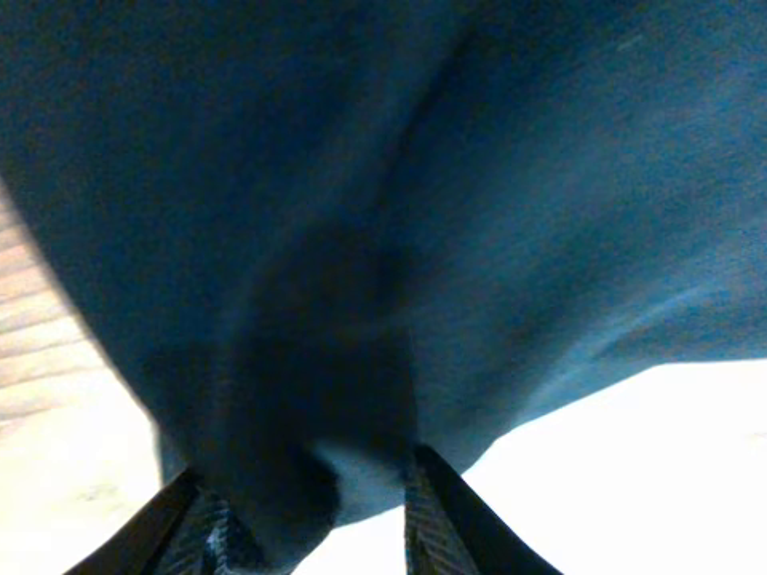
[request] What's the straight-line gap from fingertip to the black fabric located at (400, 213)?
[reply] 6.7 cm.
